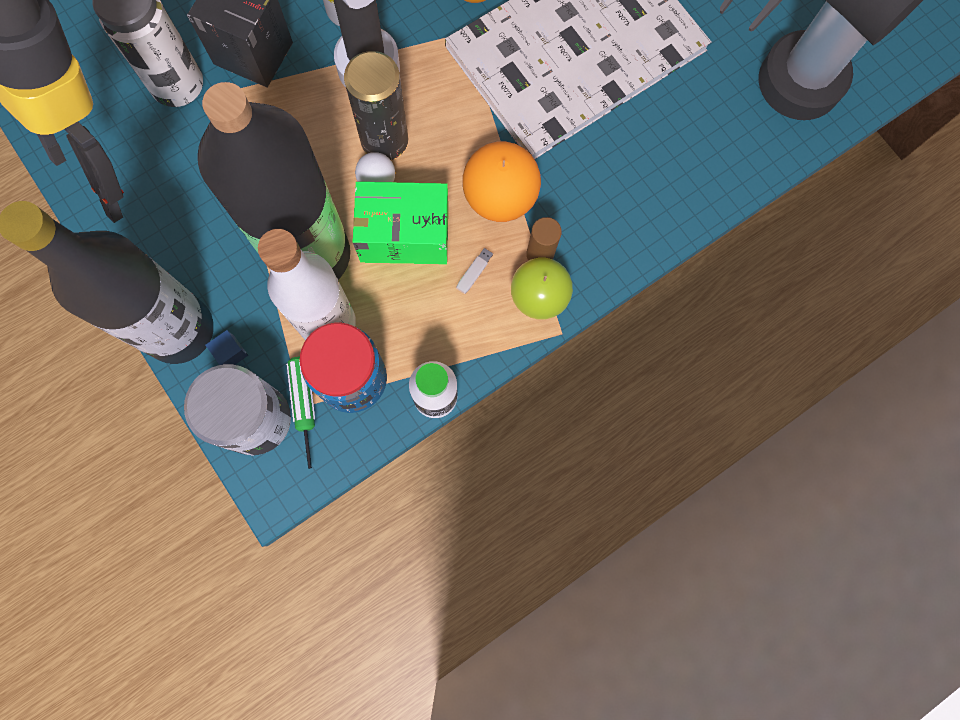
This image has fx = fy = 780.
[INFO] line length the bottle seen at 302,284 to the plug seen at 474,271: 234 millimeters
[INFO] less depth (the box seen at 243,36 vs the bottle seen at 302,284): the bottle
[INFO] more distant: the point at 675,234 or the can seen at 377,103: the point at 675,234
